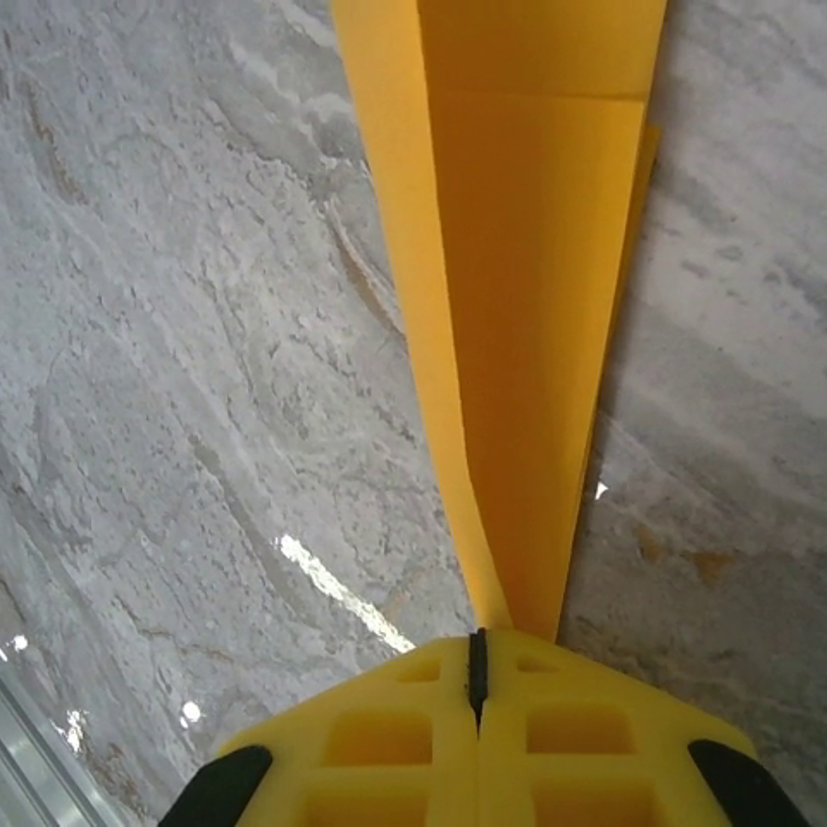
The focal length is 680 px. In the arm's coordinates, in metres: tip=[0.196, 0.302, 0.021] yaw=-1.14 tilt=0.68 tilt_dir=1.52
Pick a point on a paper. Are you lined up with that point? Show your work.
Paper: at (503, 111)
Going straight down, the gripper lands at: (511, 642)
Error right in the picture ≈ 0.006 m
Error up in the picture ≈ 0.072 m
Picture right, in the arm's axes = (cos(yaw), sin(yaw)) = (cos(-1.14), sin(-1.14)) = (0.418, -0.909)
Picture up, in the arm's axes = (-sin(yaw), cos(yaw)) = (0.909, 0.418)
Move = error right × picture right + error up × picture up = 0.006 × (0.418, -0.909) + 0.072 × (0.909, 0.418) = (0.068, 0.025) m
Goal = tip + move = (0.196, 0.302) + (0.068, 0.025) = (0.264, 0.327) m
Length of the move = √(0.068² + 0.025²) = 0.072 m
Lined up (within 0.02 m)? 0.072 ≥ 0.02, so no
